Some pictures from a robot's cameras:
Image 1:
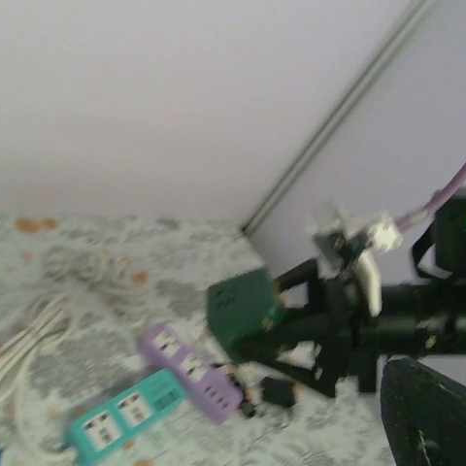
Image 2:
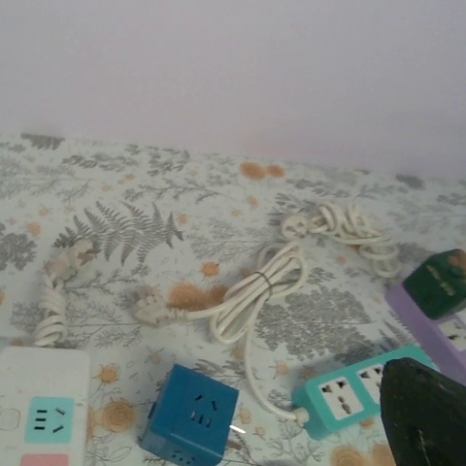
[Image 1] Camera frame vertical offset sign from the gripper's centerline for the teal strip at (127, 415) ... Down.
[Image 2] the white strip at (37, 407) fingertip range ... 28.0 centimeters.
